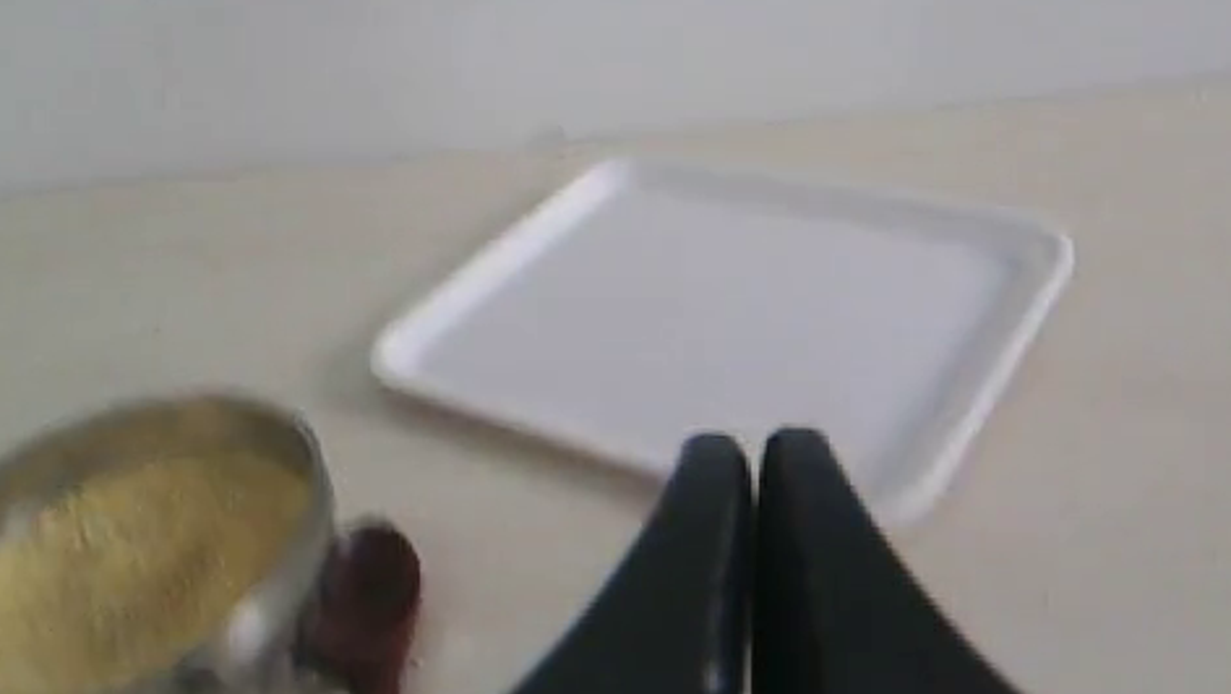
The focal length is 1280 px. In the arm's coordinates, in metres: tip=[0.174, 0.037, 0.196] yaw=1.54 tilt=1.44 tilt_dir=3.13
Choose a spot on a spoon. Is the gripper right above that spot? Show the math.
Spoon: pixel (358, 632)
Spot straight below the gripper: below the picture
Error right in the picture ≈ -0.160 m
Error up in the picture ≈ 0.201 m
Picture right, in the arm's axes = (cos(yaw), sin(yaw)) = (cos(1.54), sin(1.54)) = (0.031, 1.000)
Picture up, in the arm's axes = (-sin(yaw), cos(yaw)) = (-1.000, 0.031)
Move = error right × picture right + error up × picture up = -0.160 × (0.031, 1.000) + 0.201 × (-1.000, 0.031) = (-0.206, -0.154) m
New position = tip + move = (0.174, 0.037) + (-0.206, -0.154) = (-0.032, -0.117) m
Length of the move = √((-0.206)² + (-0.154)²) = 0.257 m
Lined up (within 0.02 m)? 0.257 ≥ 0.02, so no
